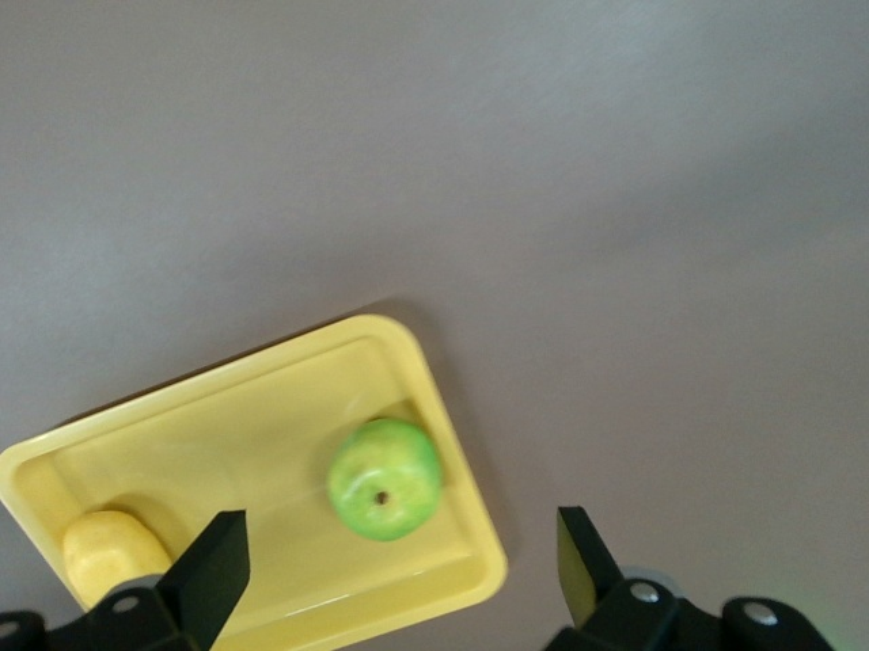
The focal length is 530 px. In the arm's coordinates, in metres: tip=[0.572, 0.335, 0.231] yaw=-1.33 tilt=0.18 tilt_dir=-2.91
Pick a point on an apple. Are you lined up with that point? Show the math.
Apple: at (384, 478)
Going straight down, the gripper lands at: (419, 316)
Offset right in the picture: about -0.023 m
Offset up in the picture: about -0.091 m
Picture right, in the arm's axes = (cos(yaw), sin(yaw)) = (cos(-1.33), sin(-1.33)) = (0.238, -0.971)
Picture up, in the arm's axes = (-sin(yaw), cos(yaw)) = (0.971, 0.238)
Move = offset right * picture right + offset up * picture up = -0.023 * (0.238, -0.971) + (-0.091) * (0.971, 0.238) = (-0.094, 0.001) m
New position = tip + move = (0.572, 0.335) + (-0.094, 0.001) = (0.478, 0.336) m
Distance to move = sqrt((-0.094)^2 + 0.001^2) = 0.094 m
Lined up (within 0.02 m)? 0.094 >= 0.02, so no
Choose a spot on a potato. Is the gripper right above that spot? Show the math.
Potato: at (109, 551)
Going straight down, the gripper lands at: (419, 316)
Offset right in the picture: about -0.230 m
Offset up in the picture: about -0.161 m
Picture right, in the arm's axes = (cos(yaw), sin(yaw)) = (cos(-1.33), sin(-1.33)) = (0.238, -0.971)
Picture up, in the arm's axes = (-sin(yaw), cos(yaw)) = (0.971, 0.238)
Move = offset right * picture right + offset up * picture up = -0.230 * (0.238, -0.971) + (-0.161) * (0.971, 0.238) = (-0.211, 0.185) m
New position = tip + move = (0.572, 0.335) + (-0.211, 0.185) = (0.361, 0.520) m
Distance to move = sqrt((-0.211)^2 + 0.185^2) = 0.281 m
Lined up (within 0.02 m)? 0.281 >= 0.02, so no
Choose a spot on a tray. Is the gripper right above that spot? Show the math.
Tray: at (232, 434)
Going straight down, the gripper lands at: (419, 316)
Offset right in the picture: about -0.146 m
Offset up in the picture: about -0.090 m
Picture right, in the arm's axes = (cos(yaw), sin(yaw)) = (cos(-1.33), sin(-1.33)) = (0.238, -0.971)
Picture up, in the arm's axes = (-sin(yaw), cos(yaw)) = (0.971, 0.238)
Move = offset right * picture right + offset up * picture up = -0.146 * (0.238, -0.971) + (-0.090) * (0.971, 0.238) = (-0.122, 0.120) m
New position = tip + move = (0.572, 0.335) + (-0.122, 0.120) = (0.450, 0.455) m
Distance to move = sqrt((-0.122)^2 + 0.120^2) = 0.171 m
Lined up (within 0.02 m)? 0.171 >= 0.02, so no
